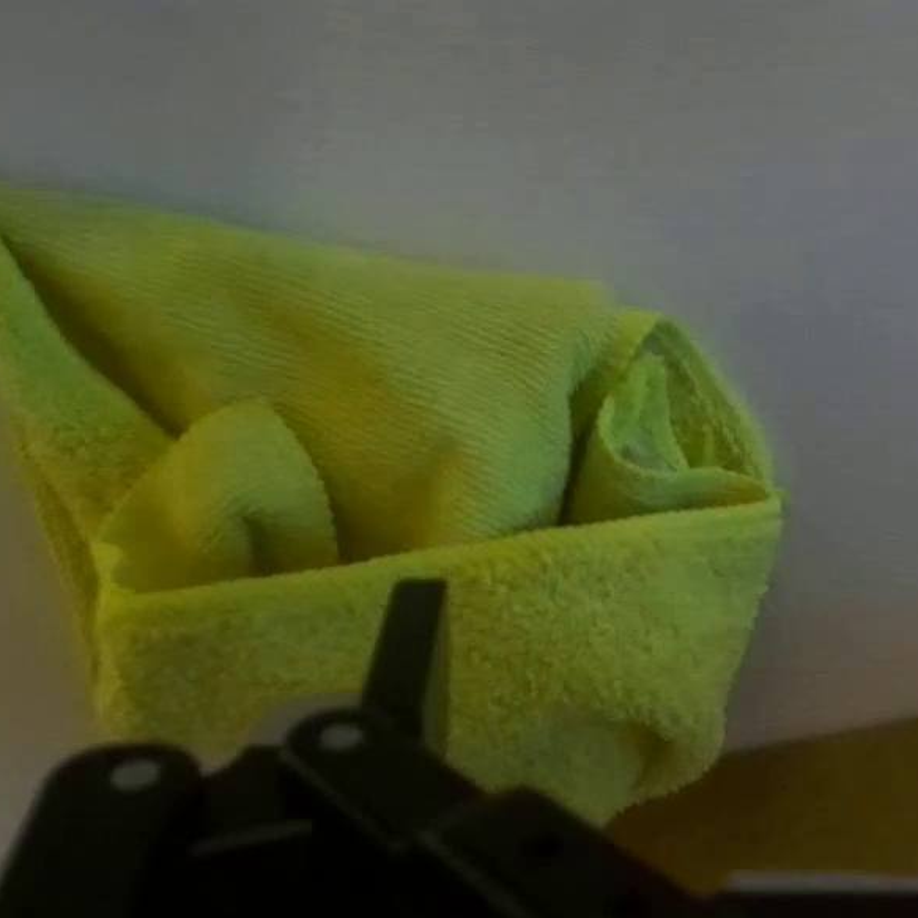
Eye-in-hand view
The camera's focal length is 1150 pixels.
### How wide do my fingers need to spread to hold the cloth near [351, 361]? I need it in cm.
9.4 centimetres

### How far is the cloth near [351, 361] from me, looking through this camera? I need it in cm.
About 22.6 centimetres from the camera.

